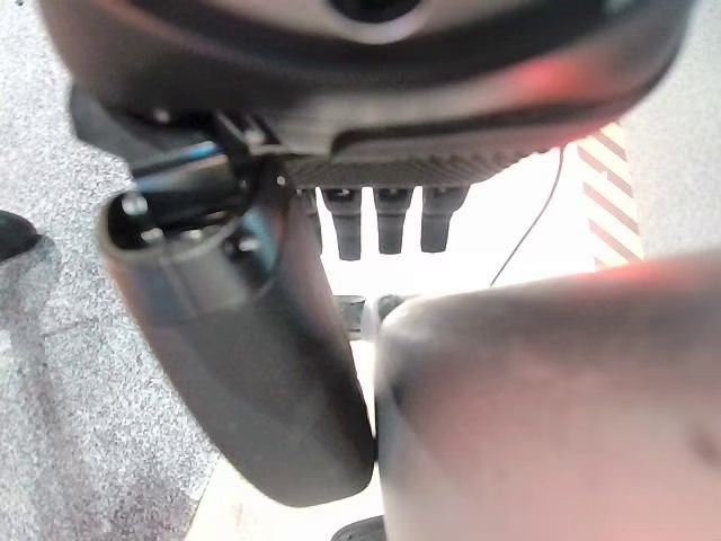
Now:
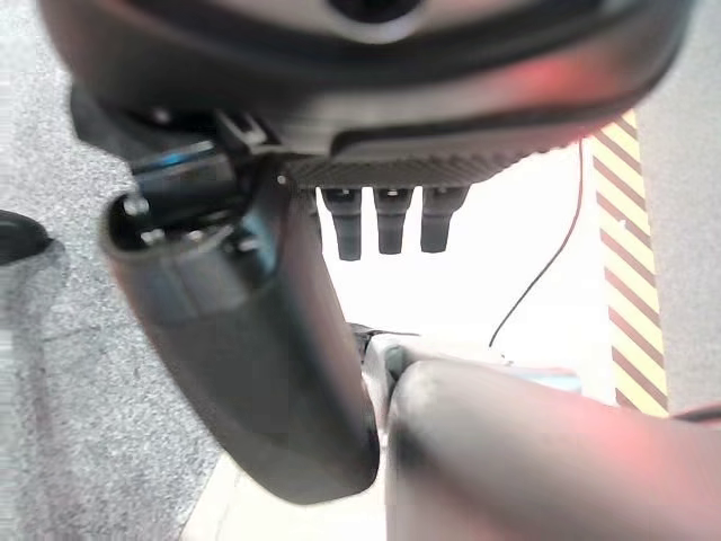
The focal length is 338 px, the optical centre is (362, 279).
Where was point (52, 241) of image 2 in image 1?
[41, 237]
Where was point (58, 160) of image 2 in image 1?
[38, 156]
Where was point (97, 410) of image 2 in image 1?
[103, 399]
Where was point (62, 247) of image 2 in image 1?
[51, 242]
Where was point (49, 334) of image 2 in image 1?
[47, 329]
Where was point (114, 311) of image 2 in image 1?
[110, 301]
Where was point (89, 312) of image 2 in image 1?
[85, 304]
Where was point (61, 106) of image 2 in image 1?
[35, 101]
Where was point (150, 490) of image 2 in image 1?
[163, 471]
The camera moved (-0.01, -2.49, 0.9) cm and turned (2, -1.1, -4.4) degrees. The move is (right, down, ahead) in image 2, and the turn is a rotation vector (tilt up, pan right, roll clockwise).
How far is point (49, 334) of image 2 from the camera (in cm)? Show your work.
Match in image 1: (47, 329)
Lens distortion: small
Without the rotation = (47, 329) rotated by (-2, 1.1, 4.4) degrees = (54, 316)
Disparity in y = 316 - 334 = -18 px
Pixels from centre = 316 - 279 = 37 px
Depth = (focal length · move down - pixels from centre · move ahead) / disparity = (338 · (-2.49) - 37 · 0.9) / (-18) = (-841.62 - 33.3) / (-18) = -874.92 / (-18) = 48.6 cm
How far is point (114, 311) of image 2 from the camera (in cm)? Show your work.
Match in image 1: (110, 301)
Lens distortion: small
Without the rotation = (110, 301) rotated by (-2, 1.1, 4.4) degrees = (118, 294)
Disparity in y = 294 - 311 = -17 px
Pixels from centre = 294 - 279 = 15 px
Depth = (focal length · move down - pixels from centre · move ahead) / disparity = (338 · (-2.49) - 15 · 0.9) / (-17) = (-841.62 - 13.5) / (-17) = -855.12 / (-17) = 50.3 cm
